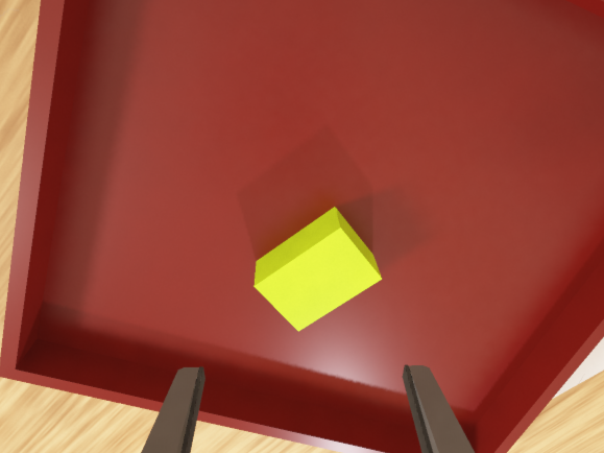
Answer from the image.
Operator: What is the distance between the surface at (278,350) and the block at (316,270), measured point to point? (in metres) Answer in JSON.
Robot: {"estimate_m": 0.076}
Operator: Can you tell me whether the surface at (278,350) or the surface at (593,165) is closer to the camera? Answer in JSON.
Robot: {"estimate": "surface at (593,165)"}
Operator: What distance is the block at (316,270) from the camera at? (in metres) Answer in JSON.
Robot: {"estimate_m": 0.219}
